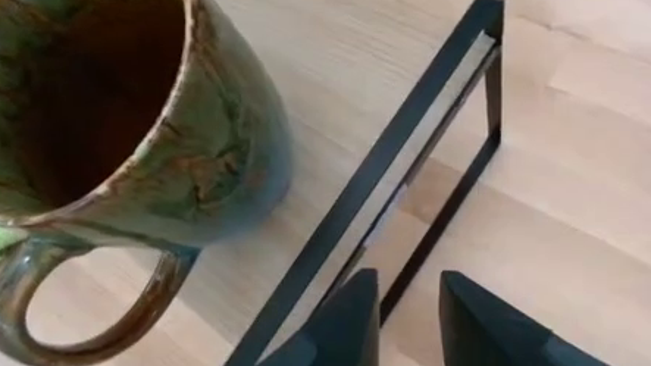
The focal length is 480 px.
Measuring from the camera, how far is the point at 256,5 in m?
0.289

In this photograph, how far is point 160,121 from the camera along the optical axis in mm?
137

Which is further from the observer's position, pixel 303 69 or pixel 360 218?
pixel 303 69

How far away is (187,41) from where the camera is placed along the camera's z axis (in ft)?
0.464

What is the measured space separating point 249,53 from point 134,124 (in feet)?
0.262

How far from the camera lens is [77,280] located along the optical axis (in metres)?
0.454

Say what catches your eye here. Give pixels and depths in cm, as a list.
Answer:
- brown mug (94, 105): 21.6 cm

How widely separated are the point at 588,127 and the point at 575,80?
0.041 metres

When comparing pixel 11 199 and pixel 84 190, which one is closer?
pixel 11 199

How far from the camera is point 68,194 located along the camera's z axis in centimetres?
19.5

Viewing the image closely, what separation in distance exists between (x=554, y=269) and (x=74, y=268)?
418 millimetres

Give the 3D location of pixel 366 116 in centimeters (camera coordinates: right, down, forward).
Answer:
(2.2, -3.4, 24.4)

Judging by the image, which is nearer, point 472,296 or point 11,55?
point 472,296

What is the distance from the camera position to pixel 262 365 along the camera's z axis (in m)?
0.063

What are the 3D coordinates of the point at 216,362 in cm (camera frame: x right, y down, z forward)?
(-8.7, 14.5, 38.7)

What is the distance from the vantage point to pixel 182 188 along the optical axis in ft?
0.516

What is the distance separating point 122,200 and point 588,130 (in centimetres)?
32.9

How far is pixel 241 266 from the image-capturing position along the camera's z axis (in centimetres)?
24.2
